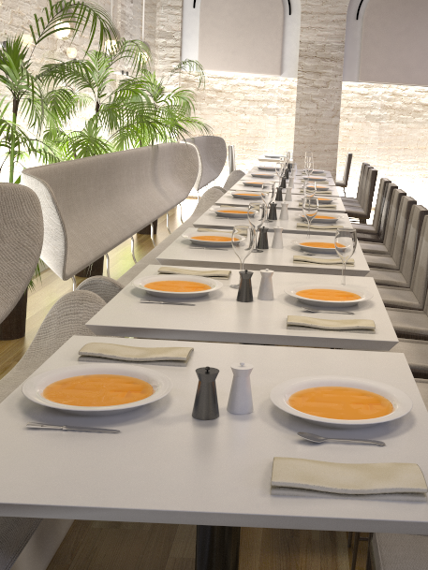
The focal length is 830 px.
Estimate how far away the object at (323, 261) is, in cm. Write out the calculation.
Edge pixels: (292, 258), (354, 263)
True size ≈ 28.4 cm
Size in pixels = √((354 − 292)² + (263 − 258)²) = 62 px
Depth = focal length × true size ÷ size in pixels = 830 × 28.4 ÷ 62 = 380.2 cm
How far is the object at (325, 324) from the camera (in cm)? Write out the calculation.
Edge pixels: (286, 321), (375, 326)
True size ≈ 28.2 cm
Size in pixels = √((375 − 286)² + (326 − 321)²) = 89 px
Depth = focal length × true size ÷ size in pixels = 830 × 28.2 ÷ 89 = 263.0 cm
